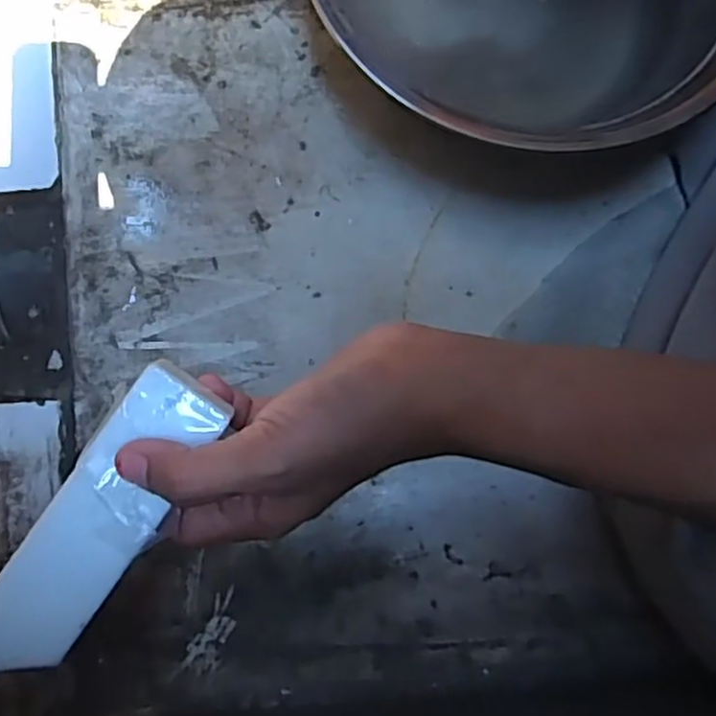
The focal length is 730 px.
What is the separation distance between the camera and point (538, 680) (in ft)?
1.276

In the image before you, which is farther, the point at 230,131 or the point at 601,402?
the point at 230,131

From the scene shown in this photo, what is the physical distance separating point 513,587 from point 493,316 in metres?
0.137

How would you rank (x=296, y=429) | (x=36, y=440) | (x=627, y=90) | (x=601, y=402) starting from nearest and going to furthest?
(x=296, y=429), (x=601, y=402), (x=36, y=440), (x=627, y=90)

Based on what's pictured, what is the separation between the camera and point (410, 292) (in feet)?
1.314

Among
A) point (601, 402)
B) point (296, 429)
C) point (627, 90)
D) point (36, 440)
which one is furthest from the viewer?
point (627, 90)

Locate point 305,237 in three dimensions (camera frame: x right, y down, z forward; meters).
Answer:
(-0.031, -0.067, 0.394)

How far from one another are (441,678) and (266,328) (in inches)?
7.53

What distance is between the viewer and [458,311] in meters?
0.403

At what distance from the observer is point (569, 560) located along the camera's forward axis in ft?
1.318

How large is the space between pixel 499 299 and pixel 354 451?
180 mm

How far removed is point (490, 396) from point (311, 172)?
190 mm

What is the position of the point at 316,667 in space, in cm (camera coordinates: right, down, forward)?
(-2.4, 15.0, 37.4)

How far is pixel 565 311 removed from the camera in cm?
40.9

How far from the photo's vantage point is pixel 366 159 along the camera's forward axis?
15.88 inches

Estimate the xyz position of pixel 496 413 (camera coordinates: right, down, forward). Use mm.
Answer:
(45, 18, 264)

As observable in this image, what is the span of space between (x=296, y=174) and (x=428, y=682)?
266 millimetres

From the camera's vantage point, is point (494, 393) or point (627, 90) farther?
point (627, 90)

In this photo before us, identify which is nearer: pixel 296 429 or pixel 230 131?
pixel 296 429

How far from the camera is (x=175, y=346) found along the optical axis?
1.236 feet

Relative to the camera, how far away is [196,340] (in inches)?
14.93

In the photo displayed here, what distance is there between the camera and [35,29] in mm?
376

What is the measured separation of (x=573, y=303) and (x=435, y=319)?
0.242 feet
